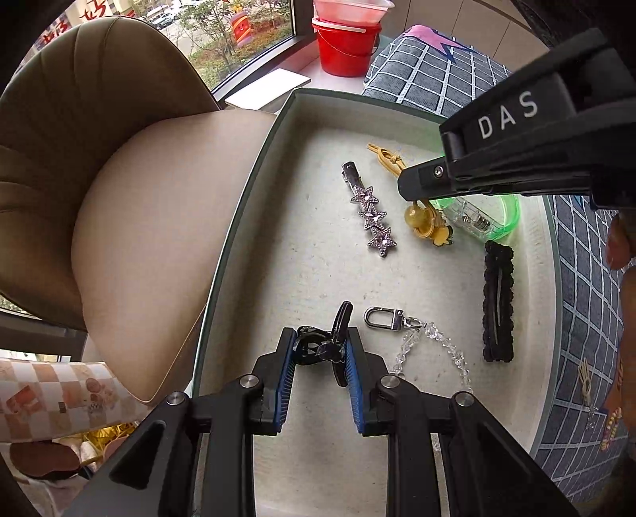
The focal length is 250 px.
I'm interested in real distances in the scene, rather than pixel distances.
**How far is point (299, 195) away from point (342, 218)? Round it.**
~3cm

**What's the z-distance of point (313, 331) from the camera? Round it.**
~12cm

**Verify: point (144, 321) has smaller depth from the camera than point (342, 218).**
nope

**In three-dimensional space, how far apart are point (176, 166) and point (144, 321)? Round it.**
~24cm

